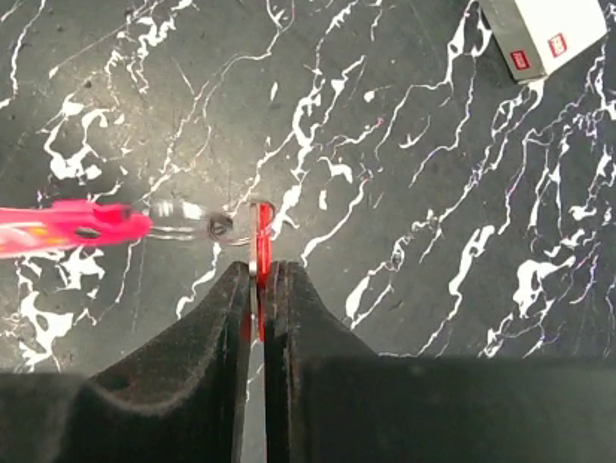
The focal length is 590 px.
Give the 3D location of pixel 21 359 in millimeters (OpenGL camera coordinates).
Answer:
(-148, -66, -301)

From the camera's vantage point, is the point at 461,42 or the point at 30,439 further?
the point at 461,42

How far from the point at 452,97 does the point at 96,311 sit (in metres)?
0.247

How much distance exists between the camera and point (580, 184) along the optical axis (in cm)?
41.3

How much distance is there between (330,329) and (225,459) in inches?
0.99

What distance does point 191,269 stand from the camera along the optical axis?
32.6 cm

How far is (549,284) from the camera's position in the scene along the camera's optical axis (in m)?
0.415

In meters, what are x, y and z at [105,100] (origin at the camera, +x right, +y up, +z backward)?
(-0.105, 0.068, -0.298)

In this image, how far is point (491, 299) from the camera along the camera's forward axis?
399 mm

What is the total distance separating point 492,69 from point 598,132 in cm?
9.9

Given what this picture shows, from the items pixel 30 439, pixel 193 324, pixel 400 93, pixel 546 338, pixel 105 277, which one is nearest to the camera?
pixel 30 439

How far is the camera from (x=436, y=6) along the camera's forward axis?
0.356 m

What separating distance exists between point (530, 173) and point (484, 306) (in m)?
0.095

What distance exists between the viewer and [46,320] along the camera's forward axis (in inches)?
11.91

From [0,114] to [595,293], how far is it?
1.322 ft

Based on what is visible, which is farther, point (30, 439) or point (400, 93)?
point (400, 93)

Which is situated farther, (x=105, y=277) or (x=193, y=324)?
(x=105, y=277)

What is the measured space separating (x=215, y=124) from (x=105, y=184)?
0.067 meters

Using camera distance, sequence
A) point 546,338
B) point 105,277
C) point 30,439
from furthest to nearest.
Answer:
1. point 546,338
2. point 105,277
3. point 30,439

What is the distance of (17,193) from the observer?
0.949 feet

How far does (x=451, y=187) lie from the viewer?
0.377m

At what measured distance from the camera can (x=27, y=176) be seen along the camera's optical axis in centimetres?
29.0

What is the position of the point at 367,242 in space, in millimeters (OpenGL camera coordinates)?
(36, -7, -361)
